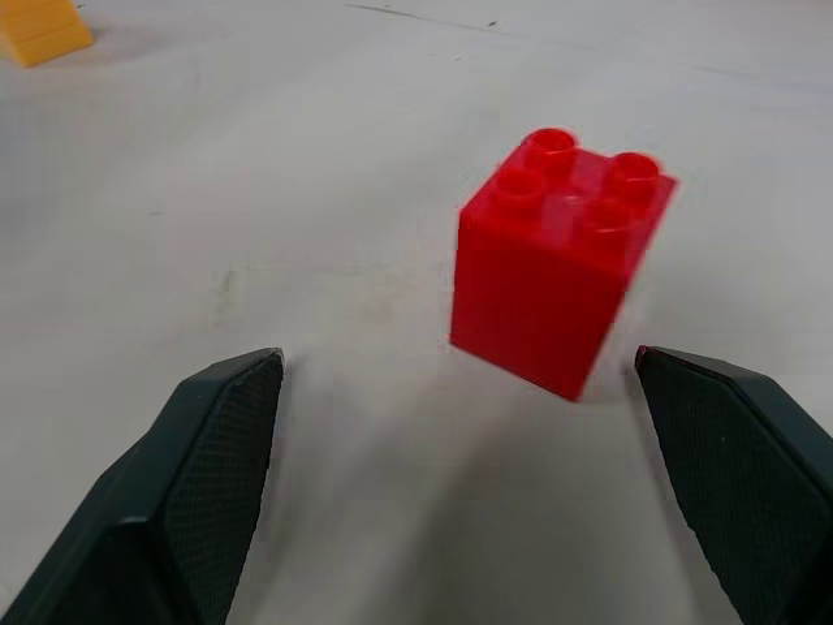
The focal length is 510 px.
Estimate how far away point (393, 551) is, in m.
0.086
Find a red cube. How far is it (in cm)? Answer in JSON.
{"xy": [560, 274], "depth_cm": 8.6}
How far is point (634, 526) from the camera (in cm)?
8.8
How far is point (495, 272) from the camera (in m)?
0.092
